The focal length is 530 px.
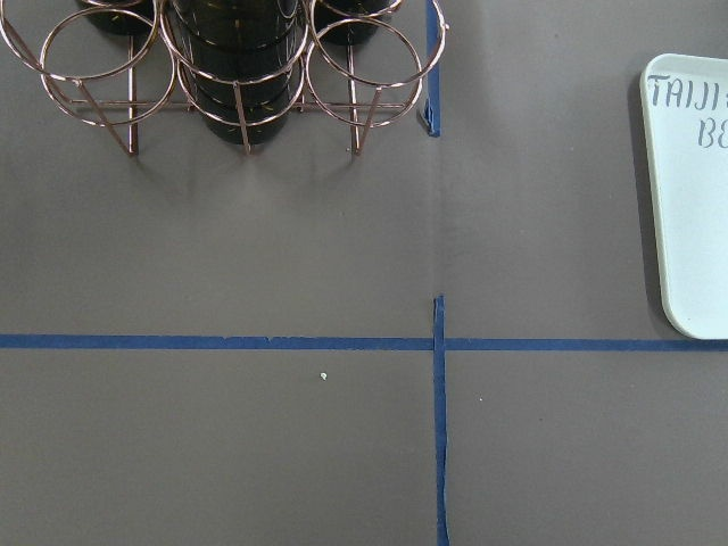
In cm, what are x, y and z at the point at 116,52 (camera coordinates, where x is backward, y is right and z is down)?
(-41.7, -19.6, -17.7)

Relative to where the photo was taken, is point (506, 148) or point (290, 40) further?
point (506, 148)

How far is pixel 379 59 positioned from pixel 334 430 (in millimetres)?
311

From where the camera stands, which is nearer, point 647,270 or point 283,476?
point 283,476

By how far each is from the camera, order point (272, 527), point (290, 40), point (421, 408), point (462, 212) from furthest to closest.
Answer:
point (462, 212) > point (421, 408) > point (272, 527) > point (290, 40)

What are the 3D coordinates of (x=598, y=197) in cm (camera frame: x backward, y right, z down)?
(-47.2, 20.9, -7.0)

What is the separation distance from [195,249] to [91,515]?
0.654 ft

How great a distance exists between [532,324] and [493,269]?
57 mm

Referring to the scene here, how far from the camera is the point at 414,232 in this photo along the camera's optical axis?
1.435 ft

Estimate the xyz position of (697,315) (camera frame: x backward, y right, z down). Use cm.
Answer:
(-46.8, 29.6, 3.5)

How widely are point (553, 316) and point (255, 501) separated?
278 millimetres

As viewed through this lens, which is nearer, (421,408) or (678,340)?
(421,408)

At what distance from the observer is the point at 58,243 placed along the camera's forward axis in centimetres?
38.9

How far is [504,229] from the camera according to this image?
45.2 centimetres

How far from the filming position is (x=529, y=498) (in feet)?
1.373

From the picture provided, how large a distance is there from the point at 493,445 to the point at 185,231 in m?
0.293

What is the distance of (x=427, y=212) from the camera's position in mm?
442

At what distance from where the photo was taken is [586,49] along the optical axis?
1.623 feet

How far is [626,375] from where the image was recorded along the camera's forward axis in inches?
17.69

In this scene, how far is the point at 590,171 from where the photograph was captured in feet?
1.558

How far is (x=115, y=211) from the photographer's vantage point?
399 mm

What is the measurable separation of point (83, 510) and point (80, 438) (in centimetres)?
4.8

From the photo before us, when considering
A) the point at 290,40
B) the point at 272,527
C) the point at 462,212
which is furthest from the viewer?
the point at 462,212
